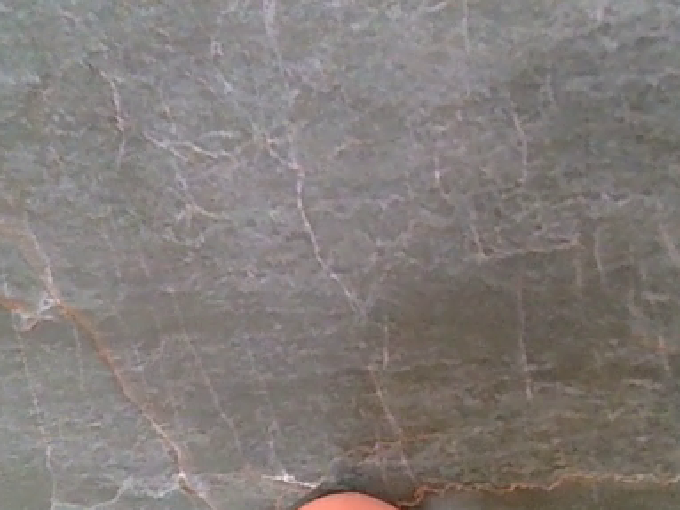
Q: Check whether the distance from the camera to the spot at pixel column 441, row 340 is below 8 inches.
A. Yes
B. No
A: A. Yes
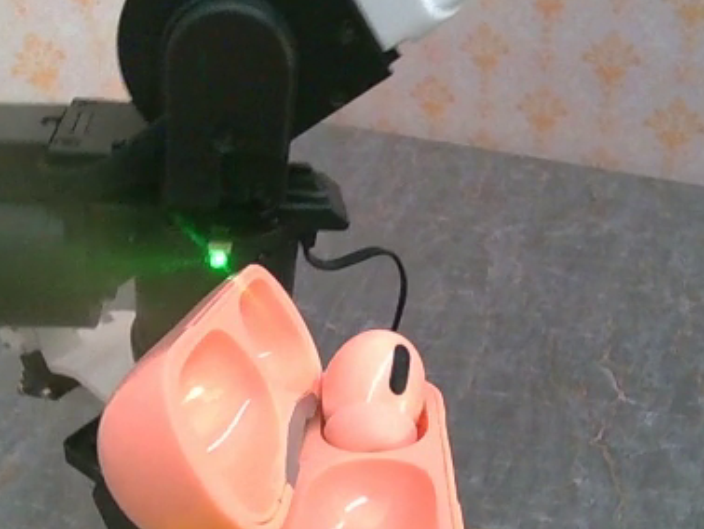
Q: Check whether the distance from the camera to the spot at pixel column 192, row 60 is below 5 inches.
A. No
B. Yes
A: A. No
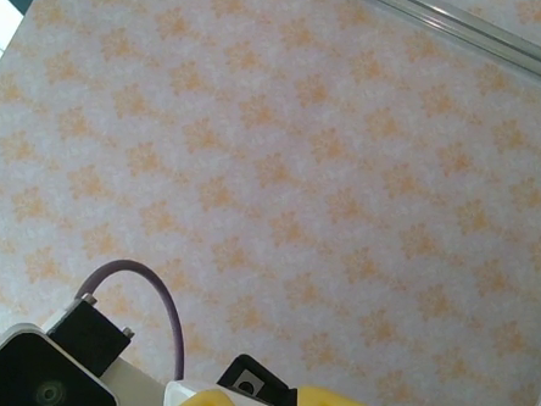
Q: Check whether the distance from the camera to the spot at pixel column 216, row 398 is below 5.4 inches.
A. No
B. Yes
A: B. Yes
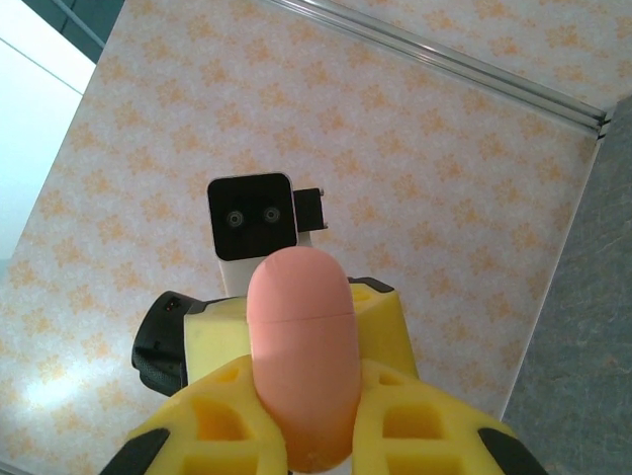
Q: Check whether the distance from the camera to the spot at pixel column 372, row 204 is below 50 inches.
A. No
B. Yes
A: B. Yes
